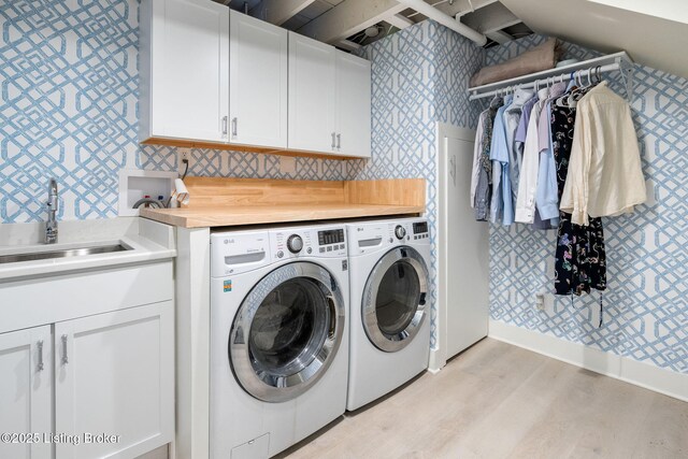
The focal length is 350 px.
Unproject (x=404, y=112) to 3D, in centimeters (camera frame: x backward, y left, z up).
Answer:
(-249, -43, 83)

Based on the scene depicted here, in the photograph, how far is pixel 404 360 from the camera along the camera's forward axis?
2150mm

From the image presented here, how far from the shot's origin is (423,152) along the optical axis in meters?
2.40

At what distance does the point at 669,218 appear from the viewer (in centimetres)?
210

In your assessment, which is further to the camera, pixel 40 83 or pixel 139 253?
pixel 40 83

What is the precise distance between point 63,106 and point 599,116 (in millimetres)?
2844

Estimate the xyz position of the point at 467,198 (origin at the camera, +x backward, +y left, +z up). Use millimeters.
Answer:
(-2615, -917, 232)

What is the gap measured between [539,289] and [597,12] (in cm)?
181

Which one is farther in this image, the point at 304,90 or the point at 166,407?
the point at 304,90

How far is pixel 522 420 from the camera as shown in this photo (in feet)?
6.10

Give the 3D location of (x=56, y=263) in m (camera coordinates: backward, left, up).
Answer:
(-1.24, 1.01, -0.12)

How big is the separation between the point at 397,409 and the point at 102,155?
2134 mm

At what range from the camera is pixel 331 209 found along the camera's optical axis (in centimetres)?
199

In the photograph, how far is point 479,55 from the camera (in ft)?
9.29

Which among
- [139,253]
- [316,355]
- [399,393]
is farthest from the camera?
[399,393]

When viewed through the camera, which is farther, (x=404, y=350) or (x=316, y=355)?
(x=404, y=350)

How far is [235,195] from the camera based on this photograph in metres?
2.35

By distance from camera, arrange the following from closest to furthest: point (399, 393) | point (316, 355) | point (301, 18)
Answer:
point (316, 355) < point (399, 393) < point (301, 18)

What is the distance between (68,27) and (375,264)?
1.99 meters

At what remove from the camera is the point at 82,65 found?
182 cm

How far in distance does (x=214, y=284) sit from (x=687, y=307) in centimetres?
263

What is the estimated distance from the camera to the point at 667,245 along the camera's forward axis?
2.11 meters

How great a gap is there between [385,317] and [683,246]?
70.9 inches
